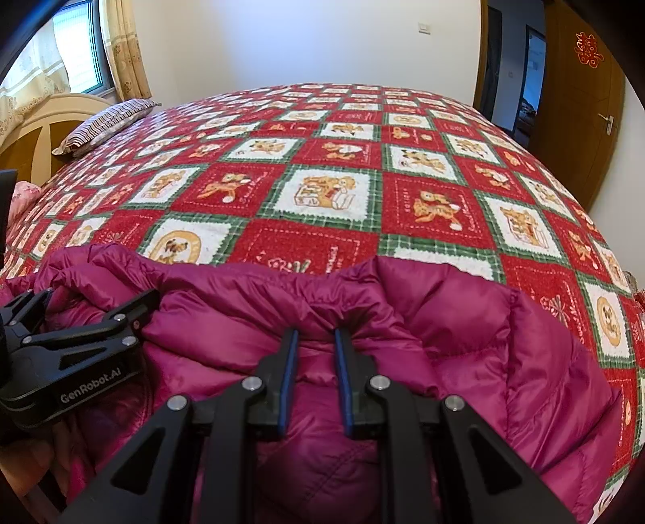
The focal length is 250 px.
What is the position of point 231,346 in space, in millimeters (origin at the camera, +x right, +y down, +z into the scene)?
(-40, 34, 110)

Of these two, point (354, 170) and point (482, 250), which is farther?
point (354, 170)

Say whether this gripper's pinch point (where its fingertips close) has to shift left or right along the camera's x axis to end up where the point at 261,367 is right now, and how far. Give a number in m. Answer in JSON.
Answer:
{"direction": "left", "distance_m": 0.021}

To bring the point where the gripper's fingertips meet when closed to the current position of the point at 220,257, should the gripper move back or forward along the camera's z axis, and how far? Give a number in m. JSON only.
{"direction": "forward", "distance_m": 0.033}

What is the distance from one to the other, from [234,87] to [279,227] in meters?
2.018

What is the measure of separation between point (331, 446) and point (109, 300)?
0.152m

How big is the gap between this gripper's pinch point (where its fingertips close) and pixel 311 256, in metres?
0.056

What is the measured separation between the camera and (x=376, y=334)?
0.109m

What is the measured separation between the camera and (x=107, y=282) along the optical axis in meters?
0.125

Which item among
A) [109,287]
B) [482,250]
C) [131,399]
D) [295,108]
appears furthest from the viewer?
[295,108]

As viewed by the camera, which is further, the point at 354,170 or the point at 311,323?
the point at 354,170

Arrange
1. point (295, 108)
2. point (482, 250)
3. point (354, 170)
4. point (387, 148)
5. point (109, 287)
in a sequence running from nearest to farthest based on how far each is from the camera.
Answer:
1. point (109, 287)
2. point (482, 250)
3. point (354, 170)
4. point (387, 148)
5. point (295, 108)

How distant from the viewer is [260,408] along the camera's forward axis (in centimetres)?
6.7

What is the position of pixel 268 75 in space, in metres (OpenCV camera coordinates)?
(-0.347, -1.496, 1.377)

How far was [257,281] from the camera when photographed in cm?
12.4

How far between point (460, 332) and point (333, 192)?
15.2 centimetres

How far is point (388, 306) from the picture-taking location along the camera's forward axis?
11.3 centimetres

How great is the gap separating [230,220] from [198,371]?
0.122 metres

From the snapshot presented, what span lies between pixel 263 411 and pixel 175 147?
461 mm

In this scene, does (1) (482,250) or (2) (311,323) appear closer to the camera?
(2) (311,323)

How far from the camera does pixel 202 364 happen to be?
108 mm

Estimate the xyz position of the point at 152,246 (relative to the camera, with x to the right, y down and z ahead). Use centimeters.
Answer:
(-13.5, -2.4, 17.3)

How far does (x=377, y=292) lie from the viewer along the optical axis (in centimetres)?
11.7

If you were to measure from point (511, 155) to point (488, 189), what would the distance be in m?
0.194

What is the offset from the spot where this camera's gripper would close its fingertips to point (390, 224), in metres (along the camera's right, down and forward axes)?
(0.054, -0.074, 0.045)

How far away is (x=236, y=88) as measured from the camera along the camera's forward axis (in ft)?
4.792

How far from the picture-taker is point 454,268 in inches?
4.47
